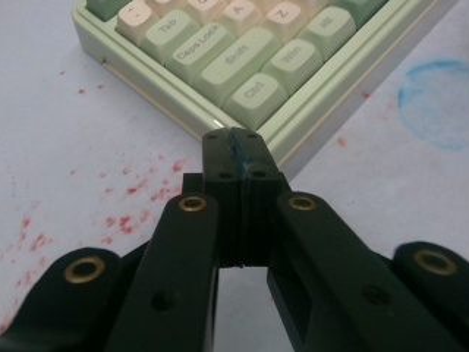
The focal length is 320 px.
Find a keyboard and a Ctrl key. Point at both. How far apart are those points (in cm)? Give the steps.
Keyboard: at (267, 66), depth ≈ 13.5 cm
Ctrl key: at (258, 99), depth ≈ 12.6 cm
Offset across the image ≈ 1.7 cm
Depth offset = 13.5 - 12.6 = 0.9 cm
Distance = √(offset across the image² + depth offset²) = √(1.7² + 0.9²) = 1.9 cm
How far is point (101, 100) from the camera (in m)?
0.18
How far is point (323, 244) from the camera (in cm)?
6.4
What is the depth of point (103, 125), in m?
0.17
